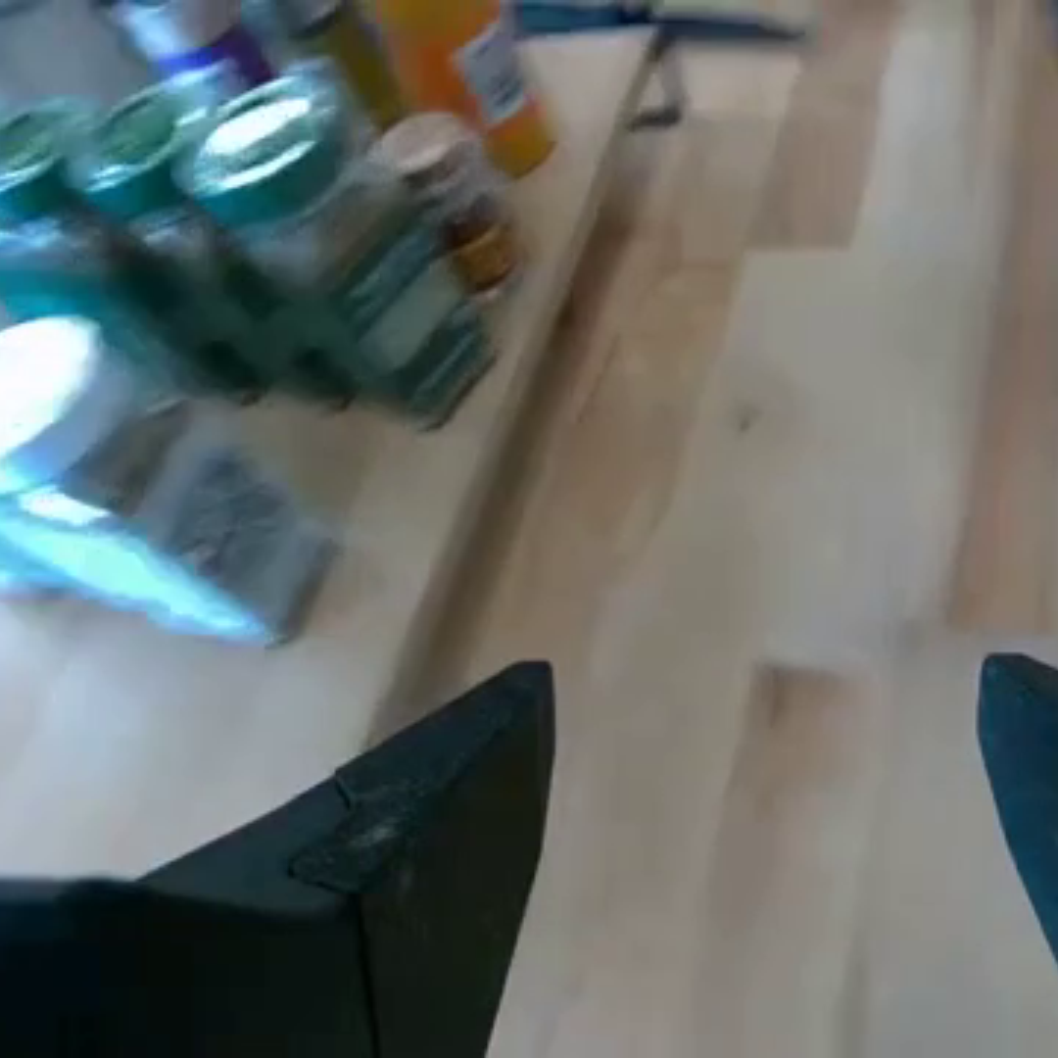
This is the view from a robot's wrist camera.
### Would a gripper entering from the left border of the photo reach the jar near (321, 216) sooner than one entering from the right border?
yes

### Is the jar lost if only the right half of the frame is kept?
yes

